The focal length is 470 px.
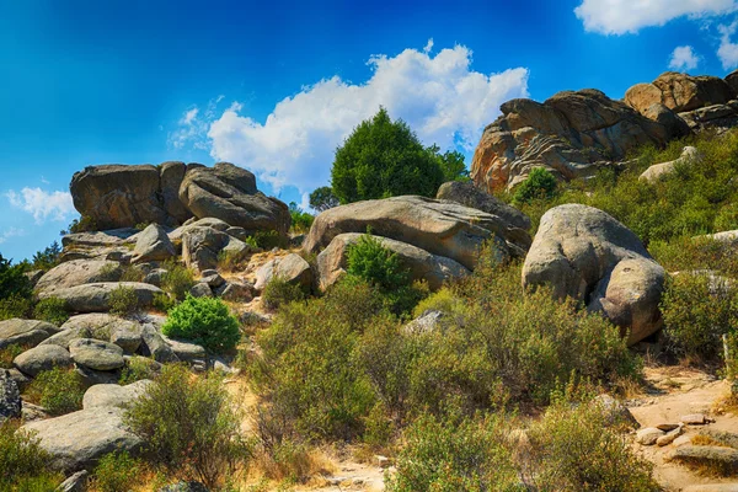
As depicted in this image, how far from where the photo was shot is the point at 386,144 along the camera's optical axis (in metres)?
30.2

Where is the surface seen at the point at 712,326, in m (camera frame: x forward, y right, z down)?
(9.34, 6.83, 1.60)

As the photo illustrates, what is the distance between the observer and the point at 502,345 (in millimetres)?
8641

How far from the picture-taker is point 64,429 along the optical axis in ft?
21.0

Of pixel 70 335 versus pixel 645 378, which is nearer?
pixel 645 378

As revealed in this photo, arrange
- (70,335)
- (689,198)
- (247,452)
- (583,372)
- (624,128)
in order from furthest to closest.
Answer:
(624,128), (689,198), (70,335), (583,372), (247,452)

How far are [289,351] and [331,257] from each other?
8500 mm

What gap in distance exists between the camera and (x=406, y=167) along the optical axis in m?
28.7

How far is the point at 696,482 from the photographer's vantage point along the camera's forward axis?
15.9ft

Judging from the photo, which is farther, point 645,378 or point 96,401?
point 645,378

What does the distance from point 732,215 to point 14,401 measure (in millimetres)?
22039

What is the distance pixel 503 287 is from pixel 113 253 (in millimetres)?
16601

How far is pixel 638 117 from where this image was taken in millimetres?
38188

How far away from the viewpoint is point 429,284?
50.6 ft

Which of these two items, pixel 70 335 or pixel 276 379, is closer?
pixel 276 379

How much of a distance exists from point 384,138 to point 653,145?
20705mm

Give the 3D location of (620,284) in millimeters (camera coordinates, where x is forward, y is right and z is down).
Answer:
(10609, 5683, 875)

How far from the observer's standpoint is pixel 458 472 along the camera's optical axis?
4.39m

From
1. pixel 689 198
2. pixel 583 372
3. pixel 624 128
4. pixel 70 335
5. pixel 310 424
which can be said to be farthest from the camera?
pixel 624 128

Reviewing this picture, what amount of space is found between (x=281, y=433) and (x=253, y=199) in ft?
67.1

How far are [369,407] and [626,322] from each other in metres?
6.18

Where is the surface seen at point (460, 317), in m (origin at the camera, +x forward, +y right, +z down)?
(10.84, 2.11, 1.66)

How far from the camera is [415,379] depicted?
24.2ft
